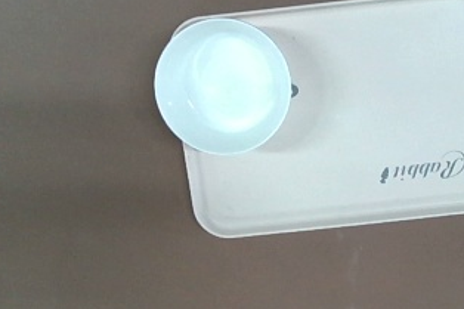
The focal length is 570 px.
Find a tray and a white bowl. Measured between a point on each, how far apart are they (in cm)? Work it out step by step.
Tray: pixel (387, 136), depth: about 56.2 cm
White bowl: pixel (223, 79), depth: about 53.2 cm
Difference across the image: about 16.6 cm
Depth difference = 56.2 - 53.2 = 3.0 cm
Distance = sqrt(difference across the image^2 + depth difference^2) = sqrt(16.6^2 + 3.0^2) = 16.9 cm
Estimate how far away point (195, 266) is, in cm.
59.4
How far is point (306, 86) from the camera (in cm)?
55.1
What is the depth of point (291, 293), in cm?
60.1
